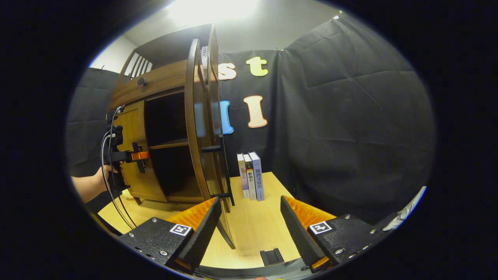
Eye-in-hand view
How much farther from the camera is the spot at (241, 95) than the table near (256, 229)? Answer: 54.9 cm
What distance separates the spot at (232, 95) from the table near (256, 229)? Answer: 92.3 cm
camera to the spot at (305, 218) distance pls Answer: 8.2 cm
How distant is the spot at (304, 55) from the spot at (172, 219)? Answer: 96.7 cm
